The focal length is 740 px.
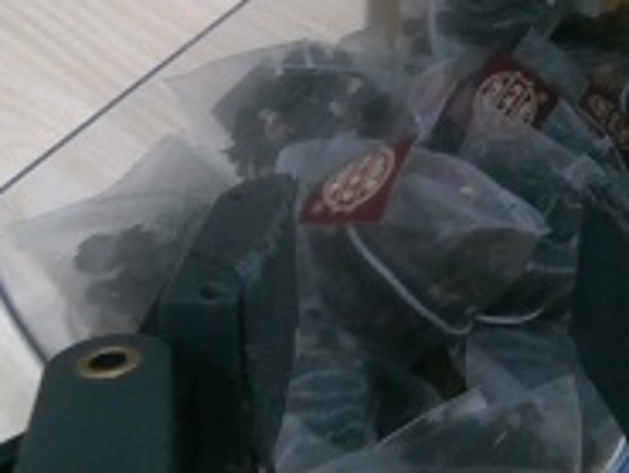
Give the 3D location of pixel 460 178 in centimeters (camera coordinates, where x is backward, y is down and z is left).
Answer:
(-13.8, -1.1, -2.8)

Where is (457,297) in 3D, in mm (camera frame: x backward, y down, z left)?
(-141, 12, -28)

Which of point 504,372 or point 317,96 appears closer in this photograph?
point 504,372

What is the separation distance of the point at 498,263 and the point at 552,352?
2.0cm

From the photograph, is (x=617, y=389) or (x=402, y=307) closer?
(x=617, y=389)

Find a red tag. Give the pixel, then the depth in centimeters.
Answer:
[358,182], 13.4 centimeters

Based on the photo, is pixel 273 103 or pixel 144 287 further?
pixel 273 103

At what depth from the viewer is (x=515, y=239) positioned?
0.143m

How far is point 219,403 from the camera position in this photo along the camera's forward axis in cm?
7.5

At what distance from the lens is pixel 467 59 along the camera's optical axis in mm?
167

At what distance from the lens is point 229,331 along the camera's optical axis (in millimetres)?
72

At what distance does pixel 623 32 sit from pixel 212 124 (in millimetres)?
104

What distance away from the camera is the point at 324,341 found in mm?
144

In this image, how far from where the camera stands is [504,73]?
6.46 inches

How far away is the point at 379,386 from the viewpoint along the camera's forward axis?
0.449ft

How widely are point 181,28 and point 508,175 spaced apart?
6.73 inches

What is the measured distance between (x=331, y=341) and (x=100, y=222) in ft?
0.170

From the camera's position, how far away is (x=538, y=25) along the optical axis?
17.4cm
